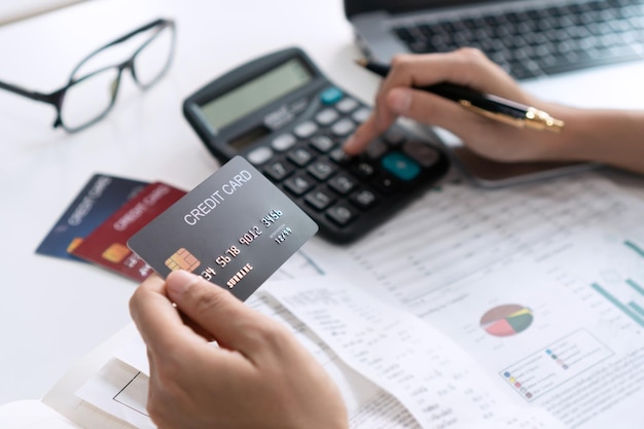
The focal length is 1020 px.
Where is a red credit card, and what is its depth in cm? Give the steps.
Location: (123, 228)
Edge pixels: (98, 264), (168, 185)
Span in the image = sqrt((168 - 98)**2 + (264 - 185)**2) = 106 px
Actual span ~ 5.9 cm
Depth = focal length * actual span / span in the image = 1020 * 5.9 / 106 = 56.8 cm
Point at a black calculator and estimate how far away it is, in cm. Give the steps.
Location: (311, 142)
Edge pixels: (204, 86), (416, 195)
Span in the image = sqrt((416 - 204)**2 + (195 - 86)**2) = 238 px
Actual span ~ 14.1 cm
Depth = focal length * actual span / span in the image = 1020 * 14.1 / 238 = 60.4 cm
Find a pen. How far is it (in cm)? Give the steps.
Location: (484, 103)
Edge pixels: (356, 62), (562, 128)
Span in the image = sqrt((562 - 356)**2 + (128 - 62)**2) = 216 px
Actual span ~ 12.4 cm
Depth = focal length * actual span / span in the image = 1020 * 12.4 / 216 = 58.6 cm
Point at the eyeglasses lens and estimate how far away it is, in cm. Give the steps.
Location: (88, 99)
Edge pixels: (64, 126), (117, 69)
Span in the image = sqrt((117 - 64)**2 + (126 - 69)**2) = 78 px
Actual span ~ 5.0 cm
Depth = focal length * actual span / span in the image = 1020 * 5.0 / 78 = 65.4 cm
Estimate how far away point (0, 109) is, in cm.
65.1
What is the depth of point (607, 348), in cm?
51.5
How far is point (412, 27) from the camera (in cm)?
68.4
